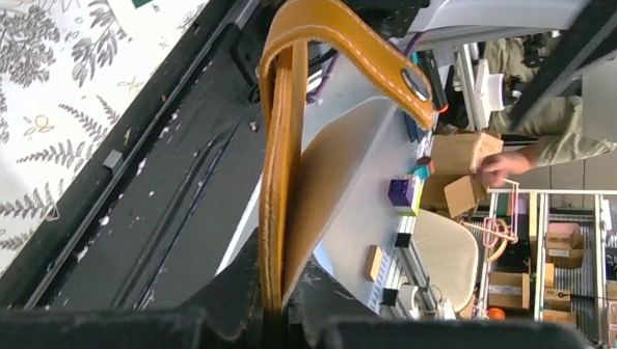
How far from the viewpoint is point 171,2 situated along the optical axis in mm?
346

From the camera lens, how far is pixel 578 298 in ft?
12.042

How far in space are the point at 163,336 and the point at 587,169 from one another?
4850mm

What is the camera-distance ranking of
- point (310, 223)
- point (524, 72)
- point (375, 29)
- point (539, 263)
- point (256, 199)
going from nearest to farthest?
point (310, 223)
point (375, 29)
point (256, 199)
point (524, 72)
point (539, 263)

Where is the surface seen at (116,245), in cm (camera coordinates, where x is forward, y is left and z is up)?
(30.1, 13.3, -4.9)

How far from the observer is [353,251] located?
64.4cm

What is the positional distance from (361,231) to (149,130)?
40.9 centimetres

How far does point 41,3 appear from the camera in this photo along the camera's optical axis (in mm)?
257

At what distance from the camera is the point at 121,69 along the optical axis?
0.306 m

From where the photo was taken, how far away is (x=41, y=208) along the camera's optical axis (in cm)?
25.5

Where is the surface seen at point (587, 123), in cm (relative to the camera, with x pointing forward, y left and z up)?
(107.0, -64.8, 11.9)

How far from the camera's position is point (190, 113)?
1.194 feet

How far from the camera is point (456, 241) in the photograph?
5.088ft

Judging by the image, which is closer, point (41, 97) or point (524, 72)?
point (41, 97)

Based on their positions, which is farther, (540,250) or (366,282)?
(540,250)

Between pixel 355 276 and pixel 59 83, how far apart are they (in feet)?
1.608

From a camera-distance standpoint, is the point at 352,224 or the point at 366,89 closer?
the point at 352,224

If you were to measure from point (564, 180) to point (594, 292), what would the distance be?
1.053 metres

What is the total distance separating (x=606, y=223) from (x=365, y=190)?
4106mm

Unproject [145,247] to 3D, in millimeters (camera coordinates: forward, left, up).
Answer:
(322, 120, -54)

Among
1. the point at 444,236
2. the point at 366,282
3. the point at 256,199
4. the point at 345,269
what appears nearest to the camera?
the point at 256,199

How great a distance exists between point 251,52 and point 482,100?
1143 millimetres

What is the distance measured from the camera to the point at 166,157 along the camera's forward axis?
34.1cm
